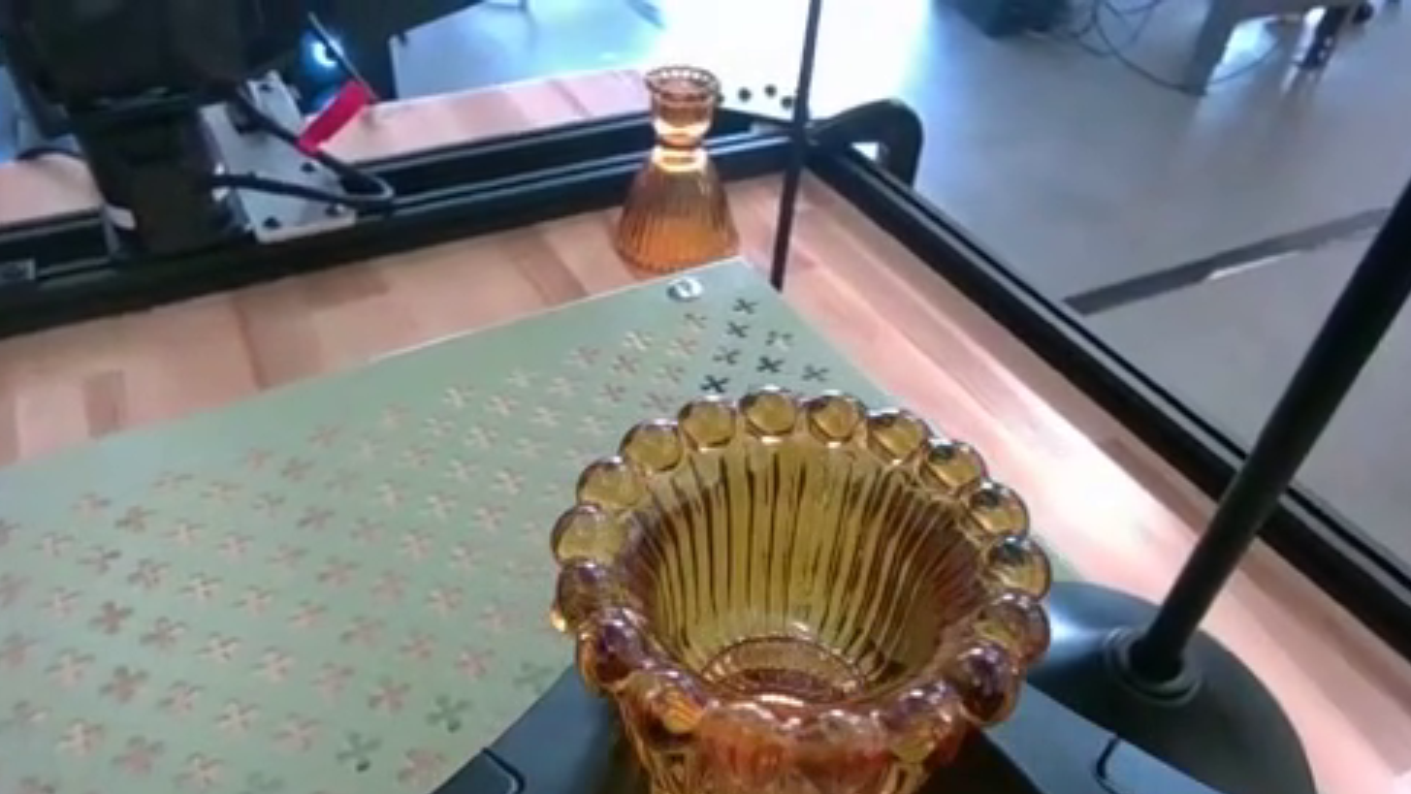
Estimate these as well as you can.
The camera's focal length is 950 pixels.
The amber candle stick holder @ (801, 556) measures 4 centimetres across.
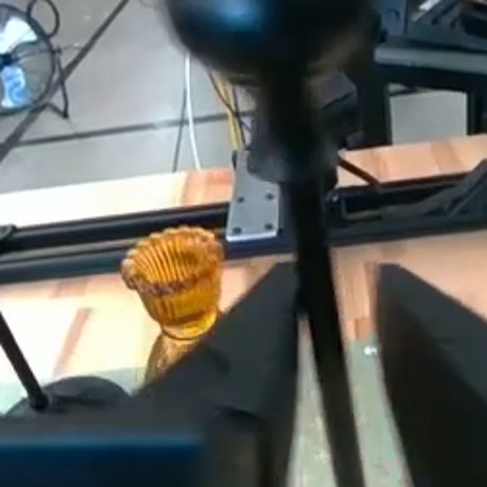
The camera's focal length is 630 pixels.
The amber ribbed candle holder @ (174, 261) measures 3 centimetres across.
